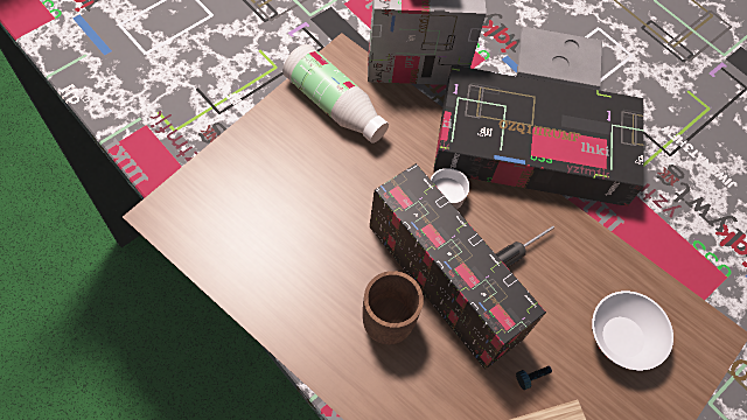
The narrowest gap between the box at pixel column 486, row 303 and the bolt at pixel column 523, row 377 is 2.2 centimetres.
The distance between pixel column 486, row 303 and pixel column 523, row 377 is 10.0 centimetres.
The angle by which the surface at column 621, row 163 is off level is 0°.
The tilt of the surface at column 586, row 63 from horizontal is 0°.
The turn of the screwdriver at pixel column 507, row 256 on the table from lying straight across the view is 34°.
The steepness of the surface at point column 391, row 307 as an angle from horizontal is 0°.
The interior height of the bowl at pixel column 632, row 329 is 2.6 centimetres.
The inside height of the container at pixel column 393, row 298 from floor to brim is 6.2 centimetres.
